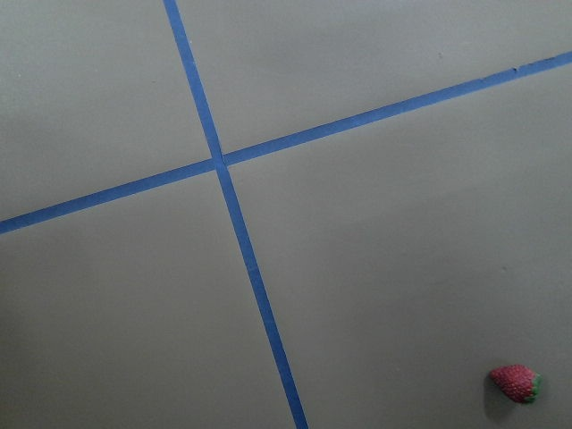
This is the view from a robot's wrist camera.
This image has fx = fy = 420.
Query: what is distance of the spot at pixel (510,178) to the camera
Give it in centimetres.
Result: 35.8cm
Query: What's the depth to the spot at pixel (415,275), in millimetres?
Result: 355mm
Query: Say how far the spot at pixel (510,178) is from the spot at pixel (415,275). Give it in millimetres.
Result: 118mm
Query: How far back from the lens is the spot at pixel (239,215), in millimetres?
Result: 348mm
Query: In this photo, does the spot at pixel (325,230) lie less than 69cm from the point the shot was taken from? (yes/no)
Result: Yes
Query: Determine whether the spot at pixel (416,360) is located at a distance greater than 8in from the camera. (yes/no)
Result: Yes
